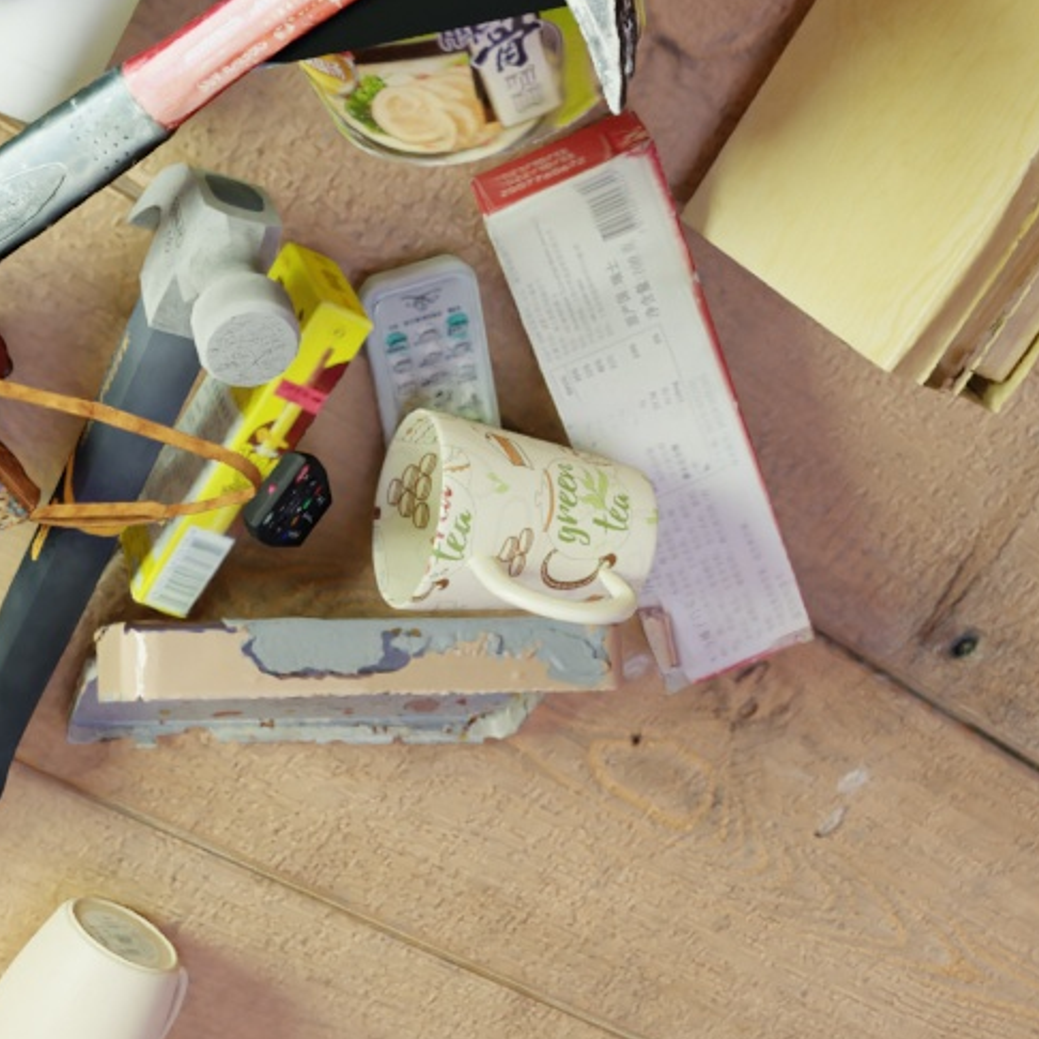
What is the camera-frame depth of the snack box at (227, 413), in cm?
79.2
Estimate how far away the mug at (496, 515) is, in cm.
78.1
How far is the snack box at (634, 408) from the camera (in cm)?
84.6
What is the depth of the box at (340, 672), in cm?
84.2
